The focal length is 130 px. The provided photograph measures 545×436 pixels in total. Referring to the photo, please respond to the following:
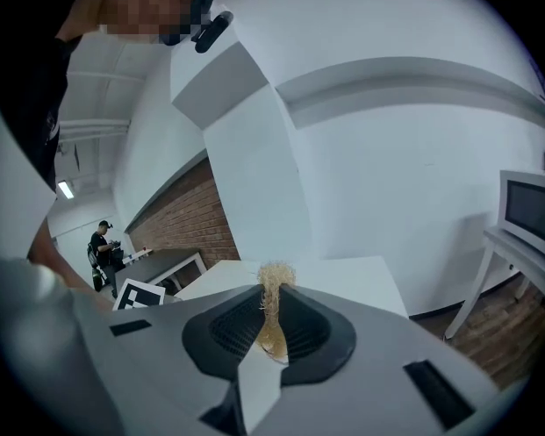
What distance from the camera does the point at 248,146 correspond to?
466 millimetres

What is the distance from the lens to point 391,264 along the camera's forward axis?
523mm

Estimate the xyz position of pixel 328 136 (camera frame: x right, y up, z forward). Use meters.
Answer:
(0.238, 0.347, 0.487)

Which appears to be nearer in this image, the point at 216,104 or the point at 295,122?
the point at 216,104

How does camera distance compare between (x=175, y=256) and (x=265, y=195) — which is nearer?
(x=265, y=195)

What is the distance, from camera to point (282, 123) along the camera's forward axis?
392 mm

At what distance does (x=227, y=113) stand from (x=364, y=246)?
0.86 m

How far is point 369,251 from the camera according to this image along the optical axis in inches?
21.98

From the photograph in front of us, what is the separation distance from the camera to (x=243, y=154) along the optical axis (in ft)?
1.59

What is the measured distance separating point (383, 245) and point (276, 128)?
0.69 meters

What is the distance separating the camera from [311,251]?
0.50m

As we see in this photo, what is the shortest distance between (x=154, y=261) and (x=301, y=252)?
4.877 feet

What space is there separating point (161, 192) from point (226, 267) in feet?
3.68

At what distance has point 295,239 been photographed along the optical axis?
0.51 meters

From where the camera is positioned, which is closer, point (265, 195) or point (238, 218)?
point (265, 195)

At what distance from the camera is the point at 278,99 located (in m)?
0.38

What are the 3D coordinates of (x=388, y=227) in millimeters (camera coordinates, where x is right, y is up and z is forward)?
(529, -44, 491)
